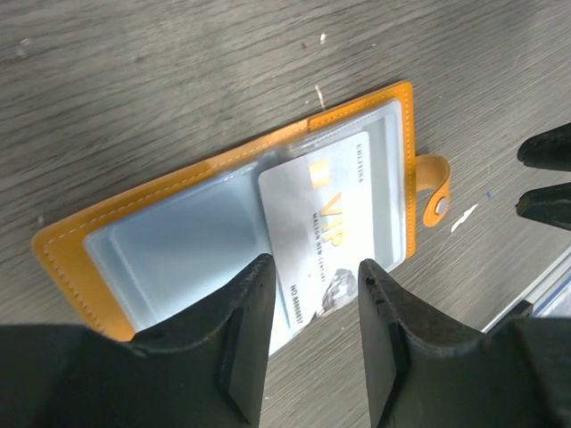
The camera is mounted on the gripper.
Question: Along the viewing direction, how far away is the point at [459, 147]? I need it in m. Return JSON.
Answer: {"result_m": 0.218}

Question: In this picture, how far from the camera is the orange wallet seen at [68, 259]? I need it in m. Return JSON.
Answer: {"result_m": 0.124}

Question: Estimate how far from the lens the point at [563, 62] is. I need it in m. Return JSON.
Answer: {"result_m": 0.244}

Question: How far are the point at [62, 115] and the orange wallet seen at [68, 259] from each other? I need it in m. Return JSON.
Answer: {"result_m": 0.043}

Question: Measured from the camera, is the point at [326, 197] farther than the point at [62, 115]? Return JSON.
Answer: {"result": true}

